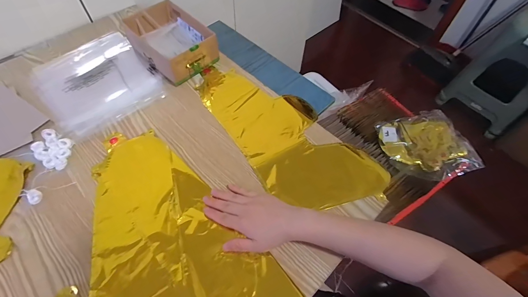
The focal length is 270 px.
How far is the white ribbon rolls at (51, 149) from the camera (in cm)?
49.0
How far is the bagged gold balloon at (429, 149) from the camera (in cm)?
77.8
